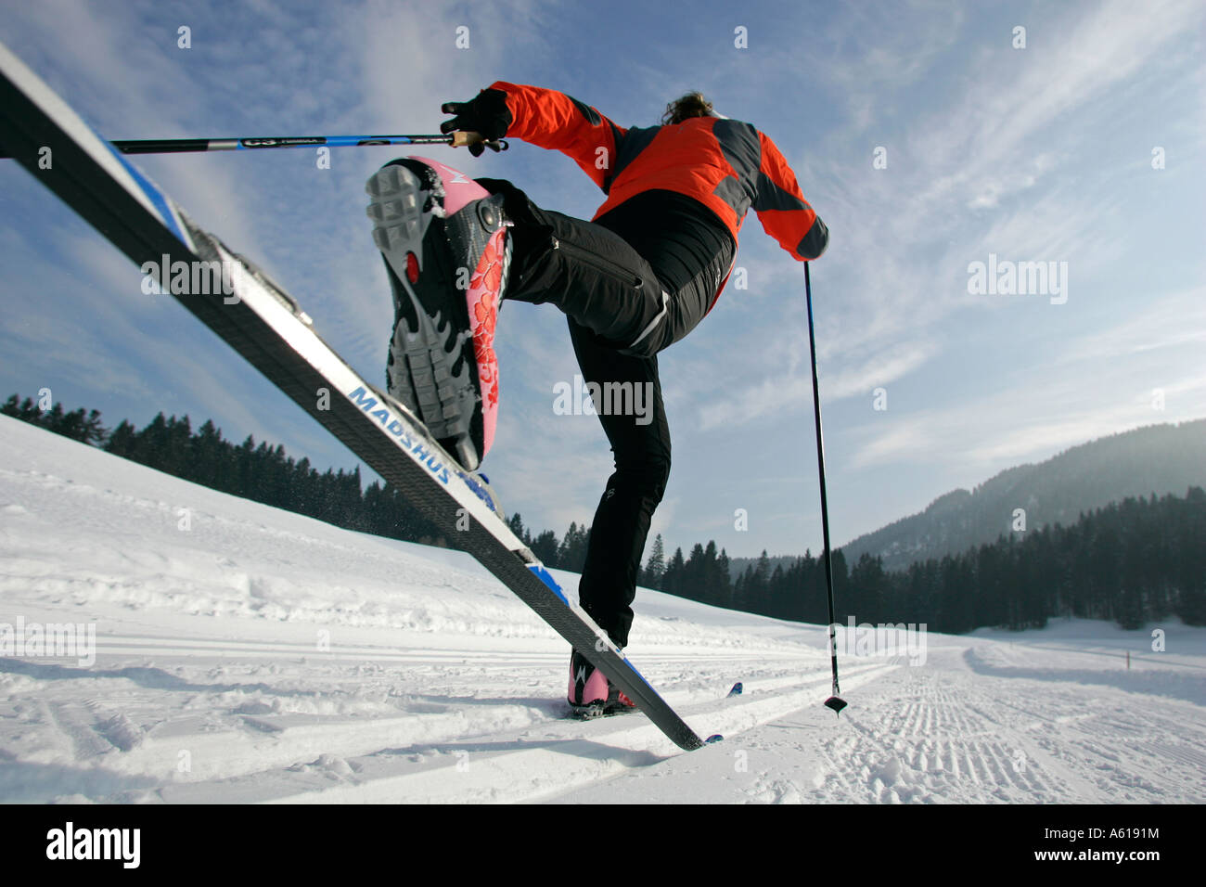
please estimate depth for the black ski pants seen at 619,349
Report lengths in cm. I'd estimate 132.8cm.
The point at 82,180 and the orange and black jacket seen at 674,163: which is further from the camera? That's the orange and black jacket seen at 674,163.
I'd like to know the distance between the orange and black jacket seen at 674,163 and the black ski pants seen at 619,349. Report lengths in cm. Close to 50.7cm.
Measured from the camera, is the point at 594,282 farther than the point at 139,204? Yes.
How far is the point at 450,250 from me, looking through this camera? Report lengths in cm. Approximately 99.4cm.
